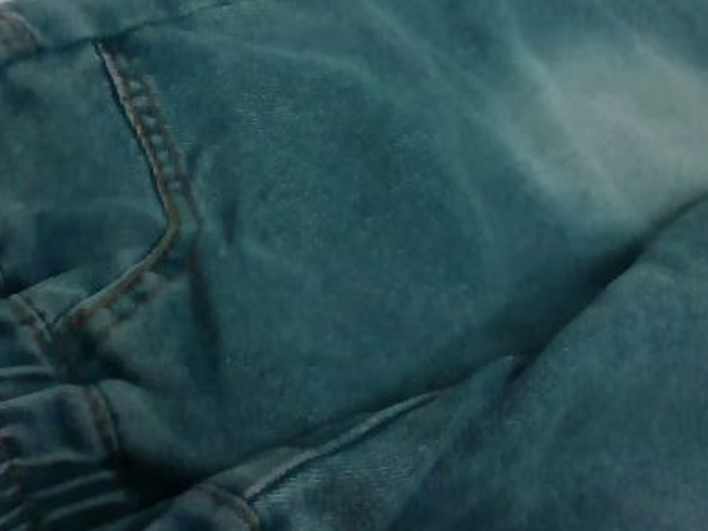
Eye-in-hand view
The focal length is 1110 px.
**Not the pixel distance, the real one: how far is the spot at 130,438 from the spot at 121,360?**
About 1.9 centimeters.

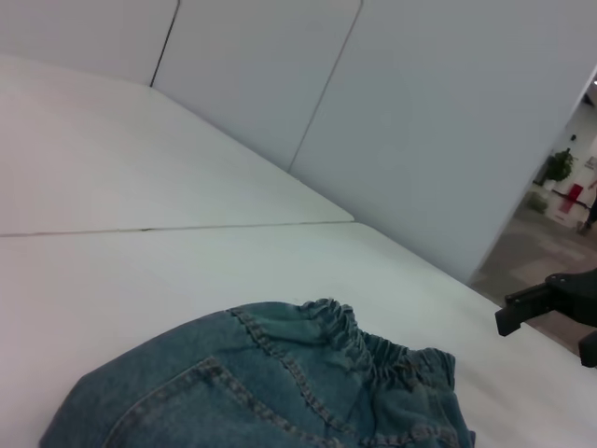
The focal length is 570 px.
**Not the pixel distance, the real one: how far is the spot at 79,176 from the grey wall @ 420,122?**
About 53.8 centimeters.

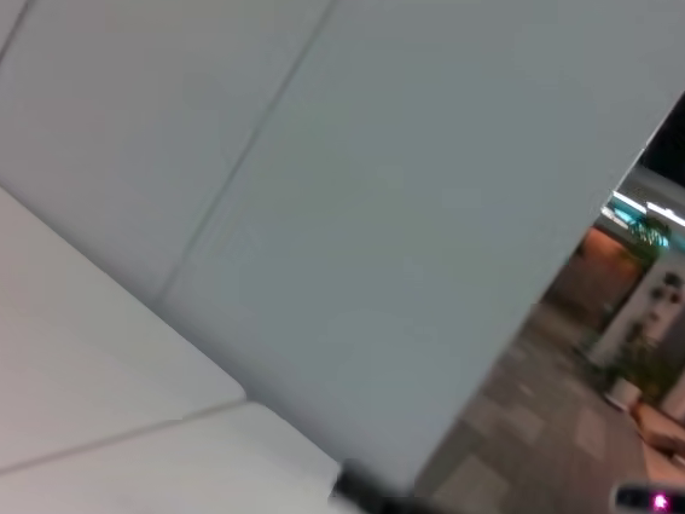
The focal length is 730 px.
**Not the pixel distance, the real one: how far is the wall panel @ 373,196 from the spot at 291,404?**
About 25.9 centimeters.

